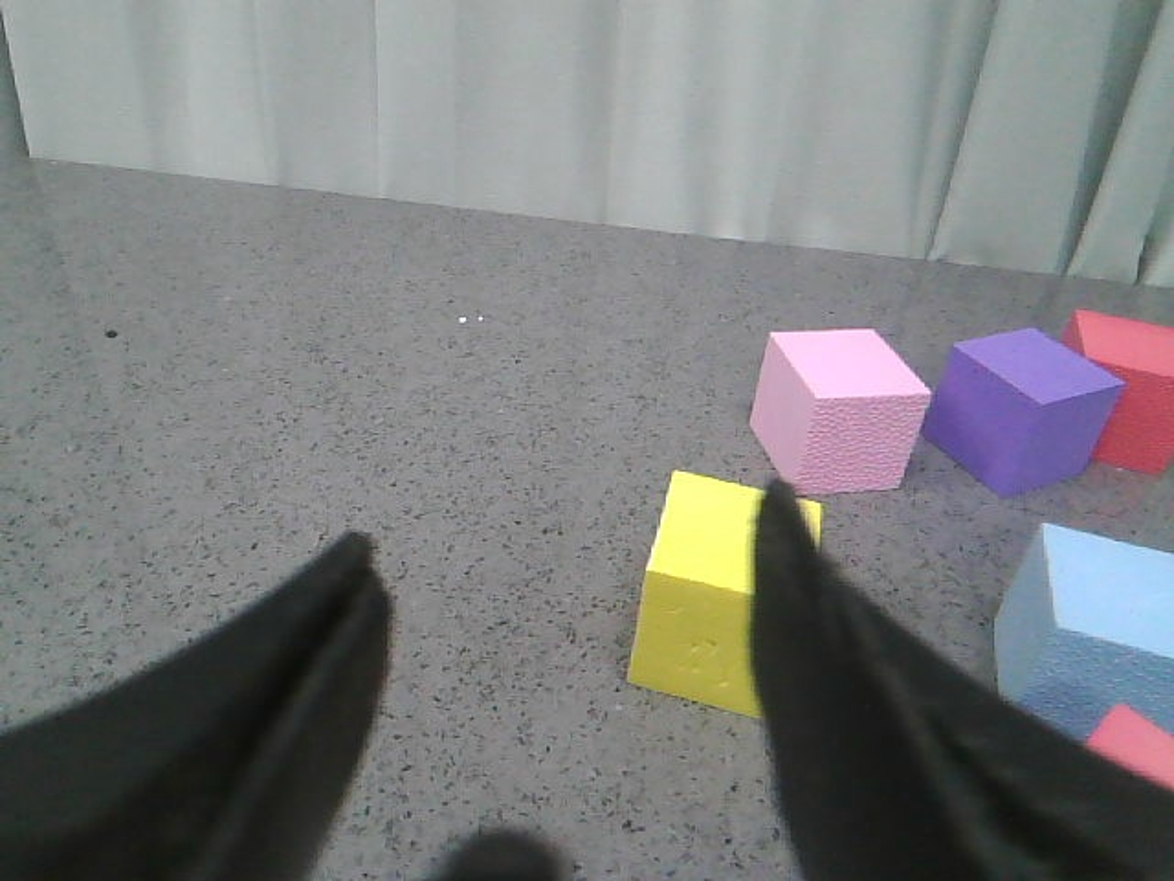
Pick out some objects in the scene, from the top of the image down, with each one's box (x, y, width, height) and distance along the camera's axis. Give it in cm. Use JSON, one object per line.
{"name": "red block", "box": [1064, 310, 110, 164], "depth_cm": 48.4}
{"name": "pink block", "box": [750, 329, 180, 165], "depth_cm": 42.7}
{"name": "purple block", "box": [923, 329, 201, 167], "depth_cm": 44.7}
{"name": "yellow block", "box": [629, 472, 134, 246], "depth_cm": 32.2}
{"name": "light blue block", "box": [994, 523, 180, 217], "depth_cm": 31.5}
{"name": "red block", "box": [1086, 705, 88, 84], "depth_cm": 27.7}

